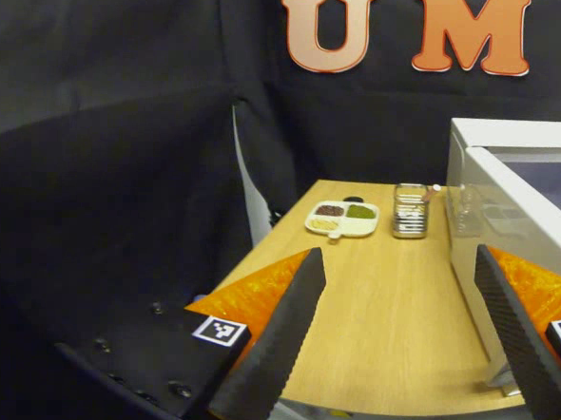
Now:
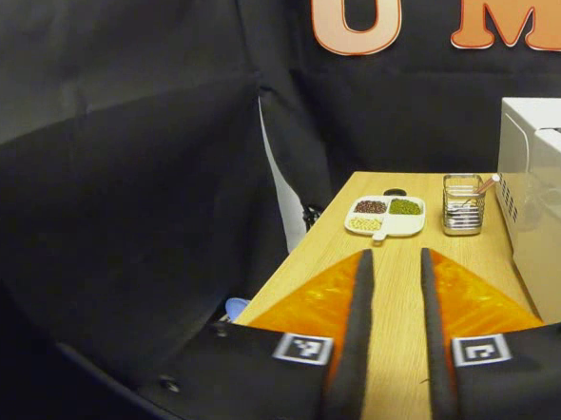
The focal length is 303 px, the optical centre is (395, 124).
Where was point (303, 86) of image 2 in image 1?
[275, 98]
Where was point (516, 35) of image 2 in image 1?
[473, 60]
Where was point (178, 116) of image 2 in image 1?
[160, 119]
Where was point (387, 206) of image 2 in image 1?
[344, 211]
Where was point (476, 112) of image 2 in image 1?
[431, 129]
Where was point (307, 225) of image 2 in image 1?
[271, 225]
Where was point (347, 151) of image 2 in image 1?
[313, 160]
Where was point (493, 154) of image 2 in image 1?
[444, 168]
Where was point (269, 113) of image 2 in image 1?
[242, 122]
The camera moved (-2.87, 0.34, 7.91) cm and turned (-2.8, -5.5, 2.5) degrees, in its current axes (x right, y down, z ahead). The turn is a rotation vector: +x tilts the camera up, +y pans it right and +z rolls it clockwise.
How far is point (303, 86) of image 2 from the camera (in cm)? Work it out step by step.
In image 1: (275, 98)
Lens distortion: too large to triangulate
Depth ≈ 98.0 cm
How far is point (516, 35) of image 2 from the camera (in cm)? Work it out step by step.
In image 1: (473, 60)
Lens distortion: too large to triangulate
Depth ≈ 75.1 cm
